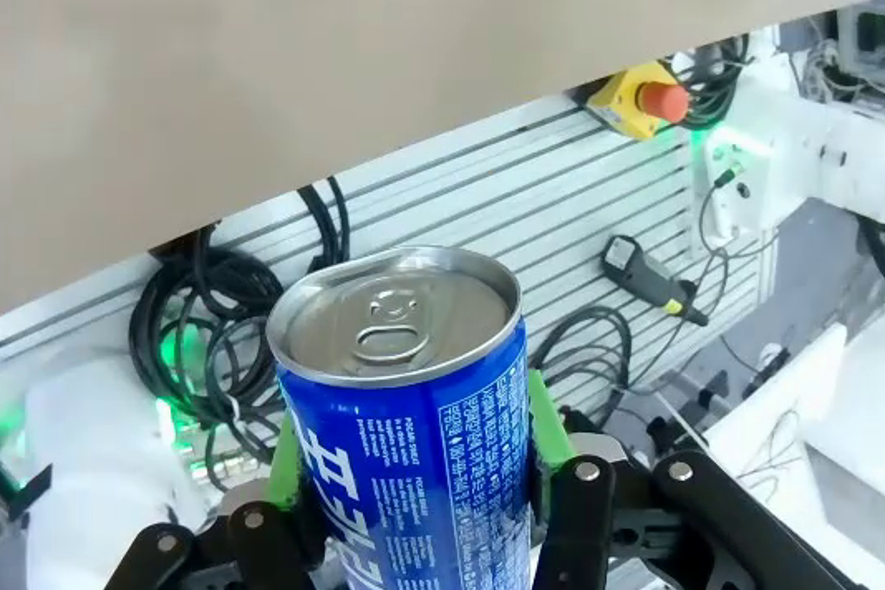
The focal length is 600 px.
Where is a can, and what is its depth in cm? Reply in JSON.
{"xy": [400, 345], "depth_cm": 10.7}
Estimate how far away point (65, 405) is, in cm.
43.1
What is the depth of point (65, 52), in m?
0.267
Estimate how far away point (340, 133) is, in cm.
34.2
